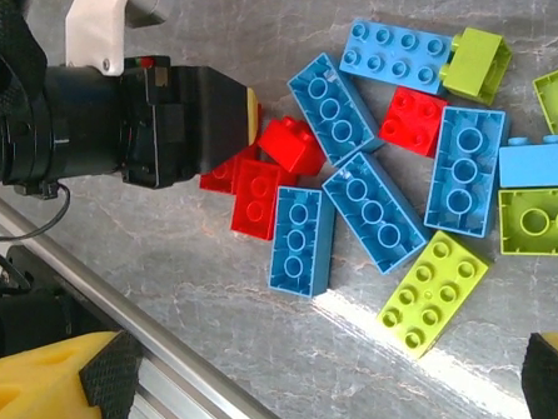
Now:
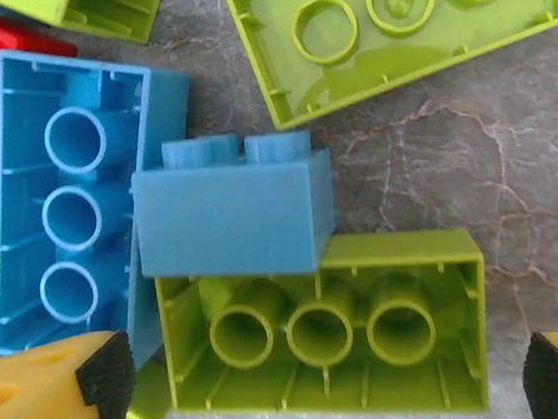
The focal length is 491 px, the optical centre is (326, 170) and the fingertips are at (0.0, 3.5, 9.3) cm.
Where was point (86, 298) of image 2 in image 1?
[466, 204]
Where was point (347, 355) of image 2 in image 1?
out of view
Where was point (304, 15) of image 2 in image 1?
out of view
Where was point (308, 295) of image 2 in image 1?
out of view
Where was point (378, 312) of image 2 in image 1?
out of view
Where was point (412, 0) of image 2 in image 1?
out of view
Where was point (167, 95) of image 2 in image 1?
[506, 124]
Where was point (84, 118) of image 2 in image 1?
[474, 131]
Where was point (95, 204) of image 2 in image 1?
[475, 164]
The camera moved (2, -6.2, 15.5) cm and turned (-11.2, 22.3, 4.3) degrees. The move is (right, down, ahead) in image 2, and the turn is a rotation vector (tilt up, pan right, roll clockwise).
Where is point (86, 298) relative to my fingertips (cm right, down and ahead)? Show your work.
Same point in image 1: (466, 204)
Lens distortion: small
With the camera's turn undone = (466, 204) rotated by (11.2, -22.3, -4.3) degrees = (269, 104)
Shift in y = 104 − 298 = -194 px
Pixels from centre = 104 − 170 = -66 px
Depth = (focal length × move down − pixels from centre × move ahead) ÷ shift = (491 × (-6.2) − (-66) × 15.5) ÷ (-194) = (-3044.2 − (-1023)) ÷ (-194) = -2021.2 ÷ (-194) = 10.4 cm
Right of the camera = (x − centre x) × depth ÷ focal length = (86 − 326) × 10.4 ÷ 491 = -5.1 cm
Down from the camera = (y − centre y) × depth ÷ focal length = (298 − 170) × 10.4 ÷ 491 = 2.7 cm
Offset = (right, down, depth) − fingertips = (-5.1, 2.7, 10.4) − (0.0, 3.5, 9.3) = (-5.1, -0.8, 1.1) cm
Between the fingers? no
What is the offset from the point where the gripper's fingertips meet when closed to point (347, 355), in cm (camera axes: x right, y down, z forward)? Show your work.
Same point in image 1: out of view, so can't triangulate
Estimated depth ≈ 10.7 cm
Right of the camera = (x − centre x) × depth ÷ focal length = (347 − 326) × 10.7 ÷ 491 = 0.5 cm
Down from the camera = (y − centre y) × depth ÷ focal length = (355 − 170) × 10.7 ÷ 491 = 4.0 cm
Offset = (right, down, depth) − fingertips = (0.5, 4.0, 10.7) − (0.0, 3.5, 9.3) = (0.5, 0.5, 1.4) cm
Between the fingers? maybe
